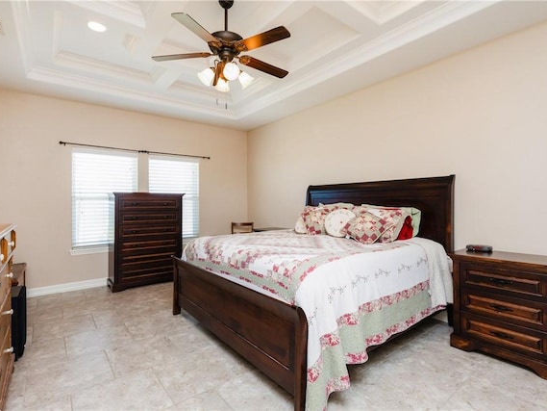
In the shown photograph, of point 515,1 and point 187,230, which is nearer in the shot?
point 515,1

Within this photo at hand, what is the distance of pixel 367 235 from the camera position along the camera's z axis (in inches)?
110

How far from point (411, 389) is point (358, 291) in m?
0.73

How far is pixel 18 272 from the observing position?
2831 mm

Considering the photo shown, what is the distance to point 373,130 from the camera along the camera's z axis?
144 inches

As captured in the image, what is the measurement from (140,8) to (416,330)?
12.5 feet

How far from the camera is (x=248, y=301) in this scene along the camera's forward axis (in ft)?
6.60

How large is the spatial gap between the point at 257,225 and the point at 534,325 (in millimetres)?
4116

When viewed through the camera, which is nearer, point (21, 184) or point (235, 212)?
point (21, 184)

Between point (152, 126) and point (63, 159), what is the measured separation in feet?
4.44

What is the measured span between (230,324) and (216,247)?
2.19 ft

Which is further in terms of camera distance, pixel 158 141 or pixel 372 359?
pixel 158 141

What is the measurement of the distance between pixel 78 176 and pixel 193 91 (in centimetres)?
204

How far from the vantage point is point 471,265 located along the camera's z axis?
2.37 m

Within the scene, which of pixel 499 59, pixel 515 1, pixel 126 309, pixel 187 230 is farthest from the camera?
pixel 187 230

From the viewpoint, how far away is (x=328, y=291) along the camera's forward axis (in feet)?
5.54

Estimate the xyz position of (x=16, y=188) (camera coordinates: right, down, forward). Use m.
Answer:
(-3.29, -0.22, 3.63)

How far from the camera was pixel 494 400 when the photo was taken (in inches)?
71.5

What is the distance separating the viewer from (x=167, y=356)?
2.29m

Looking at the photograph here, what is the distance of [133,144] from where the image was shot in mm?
4491

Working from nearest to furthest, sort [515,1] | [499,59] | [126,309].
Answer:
[515,1], [499,59], [126,309]

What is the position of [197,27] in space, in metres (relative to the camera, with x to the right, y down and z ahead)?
(-0.53, -1.23, 2.00)

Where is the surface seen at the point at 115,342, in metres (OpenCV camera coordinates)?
(-1.38, 1.20, 2.51)
